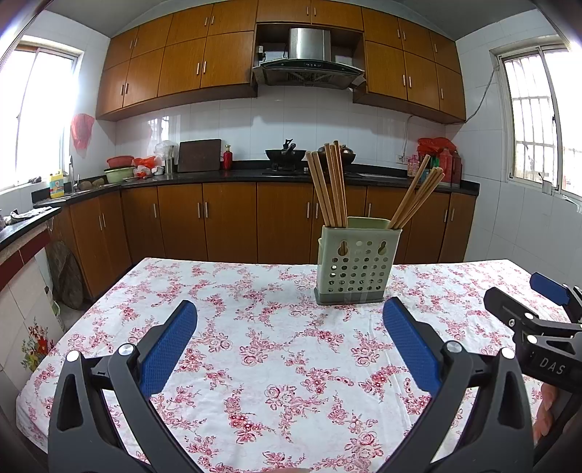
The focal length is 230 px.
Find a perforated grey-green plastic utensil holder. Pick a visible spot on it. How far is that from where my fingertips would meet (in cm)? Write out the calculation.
Where the fingertips would meet: at (290, 295), depth ≈ 13.1 cm
Perforated grey-green plastic utensil holder: at (354, 276), depth ≈ 36.3 cm
Ahead = object depth − fingertip depth = 36.3 − 13.1 = 23.2 cm
Right of the fingertips ≈ 10.9 cm
Down from the fingertips ≈ 3.3 cm
Distance = √(ahead² + right² + down²) = √(23.2² + 10.9² + 3.3²) = 25.8 cm
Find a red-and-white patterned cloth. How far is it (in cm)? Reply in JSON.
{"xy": [277, 378], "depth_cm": 22.9}
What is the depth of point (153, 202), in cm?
143.6
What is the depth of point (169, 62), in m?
1.246
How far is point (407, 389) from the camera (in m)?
0.197
